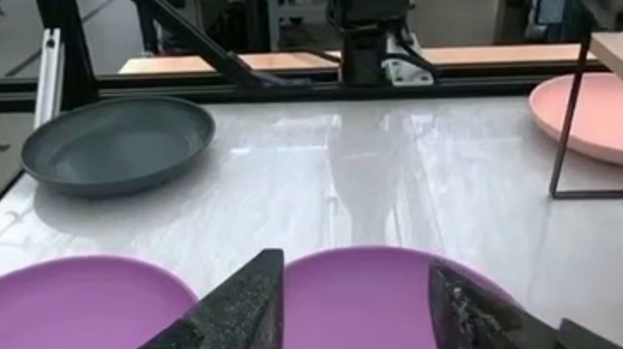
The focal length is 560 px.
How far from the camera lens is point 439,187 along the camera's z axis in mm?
511

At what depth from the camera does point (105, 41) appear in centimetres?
318.0

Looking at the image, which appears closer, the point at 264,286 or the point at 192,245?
the point at 264,286

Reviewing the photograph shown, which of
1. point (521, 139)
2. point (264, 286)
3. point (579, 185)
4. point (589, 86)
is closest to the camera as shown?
point (264, 286)

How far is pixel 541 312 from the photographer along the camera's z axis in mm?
376

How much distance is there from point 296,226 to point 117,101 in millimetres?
304

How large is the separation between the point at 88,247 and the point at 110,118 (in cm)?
21.9

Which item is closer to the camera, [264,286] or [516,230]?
[264,286]

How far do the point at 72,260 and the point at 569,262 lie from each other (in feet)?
1.201

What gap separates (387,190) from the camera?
1.668 feet

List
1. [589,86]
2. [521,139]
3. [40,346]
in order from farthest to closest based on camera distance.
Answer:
[589,86], [521,139], [40,346]

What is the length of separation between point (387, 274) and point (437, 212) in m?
0.111

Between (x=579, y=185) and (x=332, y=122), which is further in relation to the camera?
(x=332, y=122)

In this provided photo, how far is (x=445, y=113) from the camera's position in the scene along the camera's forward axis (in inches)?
25.17

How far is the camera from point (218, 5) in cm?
279.6

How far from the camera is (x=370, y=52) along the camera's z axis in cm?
66.8

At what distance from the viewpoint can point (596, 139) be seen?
561mm

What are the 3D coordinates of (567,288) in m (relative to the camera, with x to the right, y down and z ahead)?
(0.181, 0.081, 0.396)

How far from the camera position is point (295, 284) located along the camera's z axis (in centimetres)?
37.7

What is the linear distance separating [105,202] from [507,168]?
0.381m

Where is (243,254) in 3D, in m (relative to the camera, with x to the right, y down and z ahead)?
(-0.054, 0.063, 0.438)

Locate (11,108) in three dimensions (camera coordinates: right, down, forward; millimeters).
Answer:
(-393, -86, 710)

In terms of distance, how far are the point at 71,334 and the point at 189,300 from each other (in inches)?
3.24
